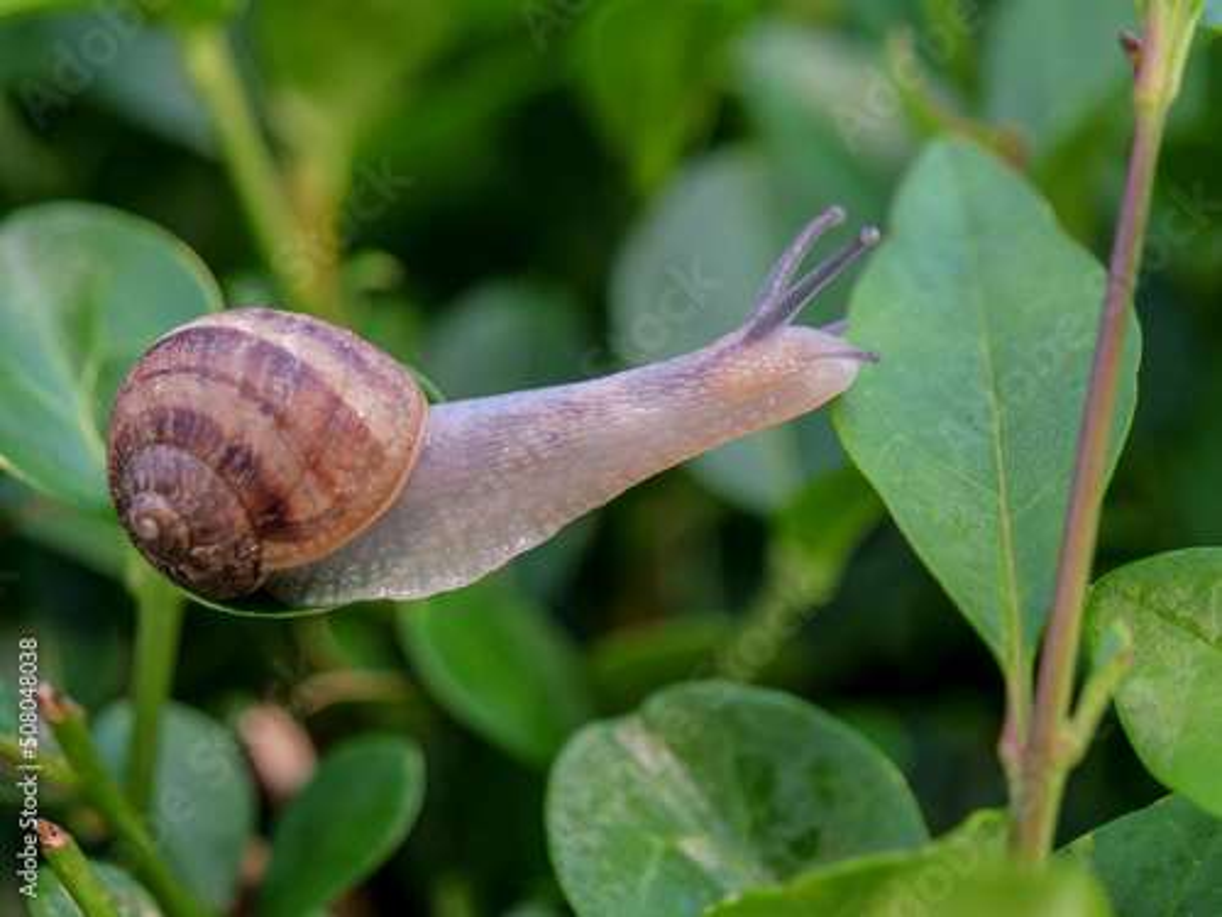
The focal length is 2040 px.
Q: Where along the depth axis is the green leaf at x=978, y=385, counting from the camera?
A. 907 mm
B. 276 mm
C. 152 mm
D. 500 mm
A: C
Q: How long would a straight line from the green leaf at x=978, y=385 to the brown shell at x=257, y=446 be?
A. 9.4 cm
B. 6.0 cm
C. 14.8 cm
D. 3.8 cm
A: B
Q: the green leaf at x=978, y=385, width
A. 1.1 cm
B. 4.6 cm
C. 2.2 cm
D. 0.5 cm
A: C
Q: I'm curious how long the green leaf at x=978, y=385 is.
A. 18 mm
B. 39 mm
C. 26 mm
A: B
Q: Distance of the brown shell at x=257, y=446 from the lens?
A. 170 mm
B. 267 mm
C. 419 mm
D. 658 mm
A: A
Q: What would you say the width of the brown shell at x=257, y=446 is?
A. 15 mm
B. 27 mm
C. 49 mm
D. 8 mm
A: B
